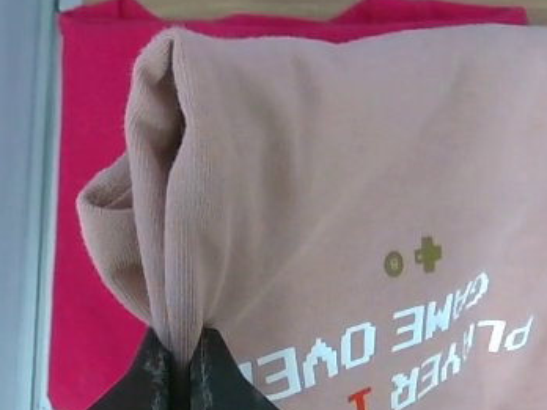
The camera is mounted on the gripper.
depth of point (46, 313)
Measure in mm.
roughly 378 millimetres

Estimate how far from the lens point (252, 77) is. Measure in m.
roughly 0.143 metres

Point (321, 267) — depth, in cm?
roughly 16.8 centimetres

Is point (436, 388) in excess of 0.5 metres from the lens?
no

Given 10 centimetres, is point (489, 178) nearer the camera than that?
no

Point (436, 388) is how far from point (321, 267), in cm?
roughly 7.4 centimetres

